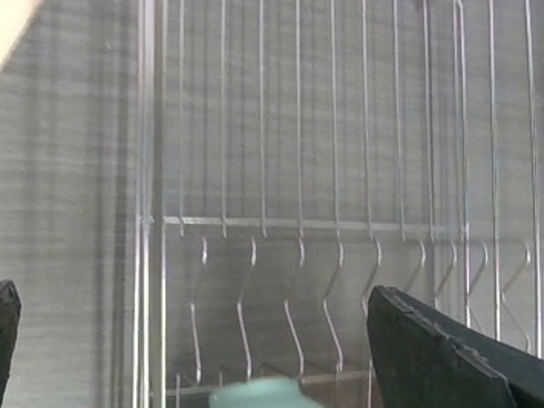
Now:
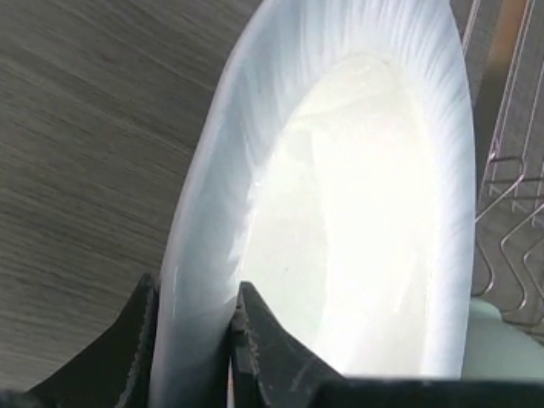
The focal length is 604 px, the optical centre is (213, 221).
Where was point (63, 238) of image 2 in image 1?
out of view
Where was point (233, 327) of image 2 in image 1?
on the gripper
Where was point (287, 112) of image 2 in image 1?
out of view
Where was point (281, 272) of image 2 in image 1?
out of view
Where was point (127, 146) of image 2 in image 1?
out of view
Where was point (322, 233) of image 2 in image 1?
out of view
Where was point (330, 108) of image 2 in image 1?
out of view
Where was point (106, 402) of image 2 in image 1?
on the gripper
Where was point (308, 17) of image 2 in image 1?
out of view
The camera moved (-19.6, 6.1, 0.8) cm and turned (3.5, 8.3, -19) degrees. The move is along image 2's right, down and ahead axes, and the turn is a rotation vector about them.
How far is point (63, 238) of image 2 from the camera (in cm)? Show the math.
Match in image 1: out of view, so can't triangulate
Estimated depth ≈ 27.6 cm
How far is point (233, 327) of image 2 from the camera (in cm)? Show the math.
Match in image 1: it moves with the camera, so can't triangulate
Estimated depth ≈ 11.5 cm
